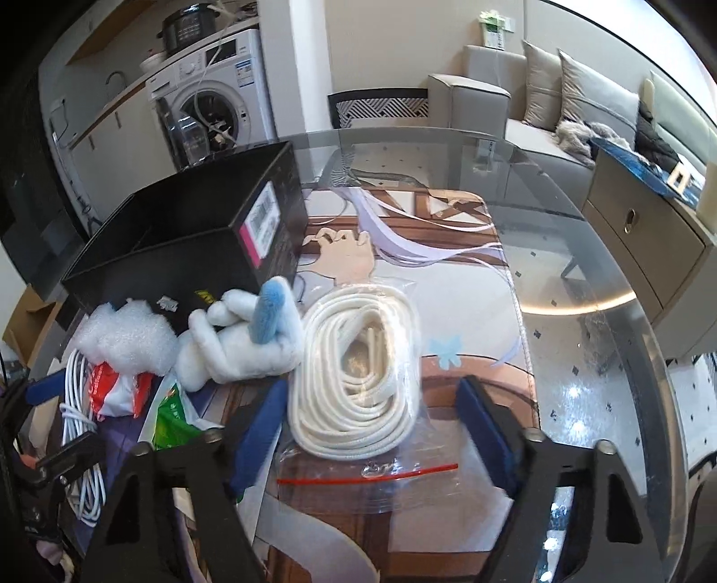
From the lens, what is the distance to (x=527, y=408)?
0.113 metres

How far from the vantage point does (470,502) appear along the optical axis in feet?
0.294

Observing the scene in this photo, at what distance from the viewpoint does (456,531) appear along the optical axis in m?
0.082

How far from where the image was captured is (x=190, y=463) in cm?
5.6

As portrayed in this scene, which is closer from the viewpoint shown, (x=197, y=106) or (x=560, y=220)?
(x=560, y=220)

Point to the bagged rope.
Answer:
(359, 372)

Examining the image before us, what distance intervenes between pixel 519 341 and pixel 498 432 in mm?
79

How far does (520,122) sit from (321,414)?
1.431 m

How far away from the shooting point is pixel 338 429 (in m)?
0.105

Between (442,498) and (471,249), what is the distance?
6.30 inches

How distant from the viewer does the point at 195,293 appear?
12.0 cm

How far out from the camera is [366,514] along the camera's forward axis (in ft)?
0.297

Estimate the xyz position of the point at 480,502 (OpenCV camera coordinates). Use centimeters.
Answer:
(4.6, 8.2, 8.9)

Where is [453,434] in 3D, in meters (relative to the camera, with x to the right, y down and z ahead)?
(0.036, 0.055, 0.110)

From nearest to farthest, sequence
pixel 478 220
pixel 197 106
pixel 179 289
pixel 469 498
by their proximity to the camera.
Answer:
pixel 469 498 < pixel 179 289 < pixel 478 220 < pixel 197 106

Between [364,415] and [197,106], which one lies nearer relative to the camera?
[364,415]

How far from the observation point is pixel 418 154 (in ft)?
1.173

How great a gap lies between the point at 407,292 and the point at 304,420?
0.311 feet
